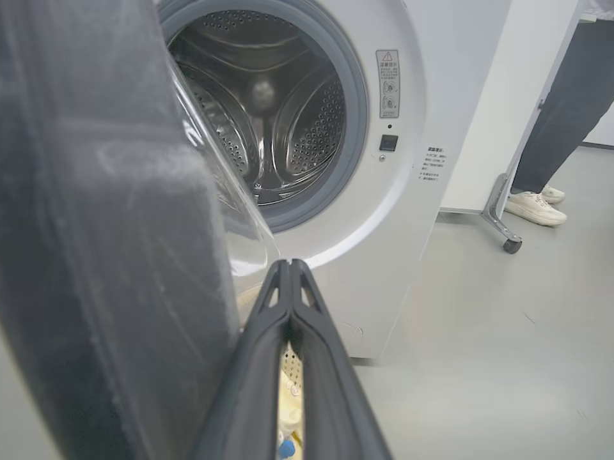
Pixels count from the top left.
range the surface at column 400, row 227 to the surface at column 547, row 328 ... 64.1 centimeters.
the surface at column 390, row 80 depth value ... 38.1 centimeters.
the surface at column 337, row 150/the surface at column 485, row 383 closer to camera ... The surface at column 337, row 150.
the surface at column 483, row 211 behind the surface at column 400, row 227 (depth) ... 76.0 centimeters.
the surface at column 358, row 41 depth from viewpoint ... 35.8 centimeters.
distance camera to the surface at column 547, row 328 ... 82.7 centimeters.
